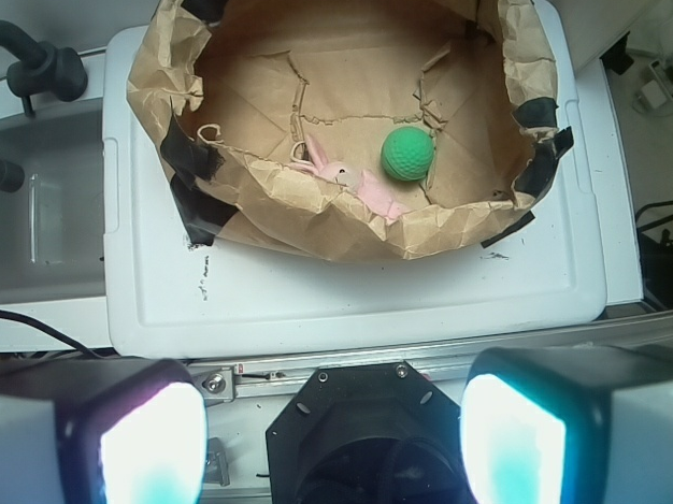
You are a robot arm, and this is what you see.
**Question:** Which has the larger depth value, the spot at pixel x=115, y=30 or the spot at pixel x=400, y=233?
**Answer:** The spot at pixel x=115, y=30

**Question:** Find which of the spot at pixel x=530, y=142 and the spot at pixel x=575, y=268 lies farther from the camera.
**Answer:** The spot at pixel x=575, y=268

**Question:** In this picture, how far from the camera is the spot at pixel x=296, y=81 (cm)?
**Answer:** 30.6 centimetres

**Question:** Does the gap between the lens and the spot at pixel x=275, y=301 exceed 12 centimetres?
**Answer:** Yes

**Question:** What's the depth to the spot at pixel x=662, y=324 (cm)?
**Answer:** 29.1 centimetres

